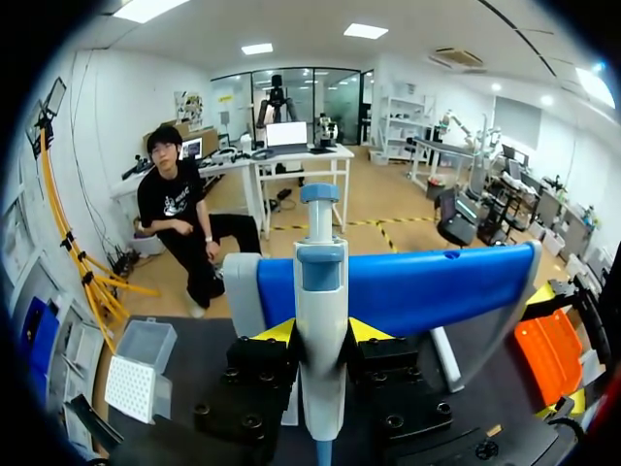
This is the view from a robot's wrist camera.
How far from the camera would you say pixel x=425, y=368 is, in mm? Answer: 282
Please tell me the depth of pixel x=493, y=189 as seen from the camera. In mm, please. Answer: 2242
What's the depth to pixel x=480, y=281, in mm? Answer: 129
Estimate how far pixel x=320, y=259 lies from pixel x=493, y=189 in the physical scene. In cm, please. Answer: 350.2
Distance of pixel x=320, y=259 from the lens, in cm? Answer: 7.9
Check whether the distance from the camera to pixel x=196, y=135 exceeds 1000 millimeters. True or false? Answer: True
